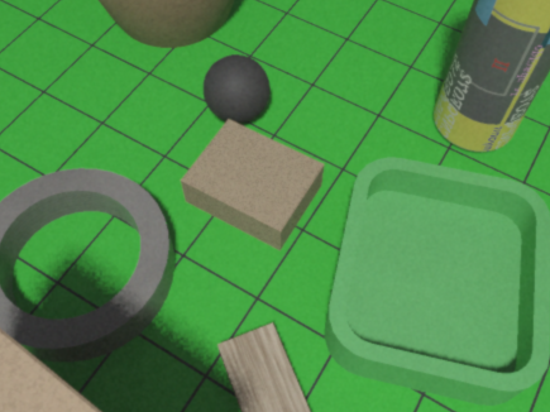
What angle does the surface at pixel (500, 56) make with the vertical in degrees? 0 deg
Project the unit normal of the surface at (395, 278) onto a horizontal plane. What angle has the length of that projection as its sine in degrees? 0 deg
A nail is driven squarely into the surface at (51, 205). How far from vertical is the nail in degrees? 90 deg
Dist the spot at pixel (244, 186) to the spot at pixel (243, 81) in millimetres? 67mm
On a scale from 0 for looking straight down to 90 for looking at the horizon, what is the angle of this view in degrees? 30 deg
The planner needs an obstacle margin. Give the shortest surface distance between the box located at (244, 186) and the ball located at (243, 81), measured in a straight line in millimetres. 5mm
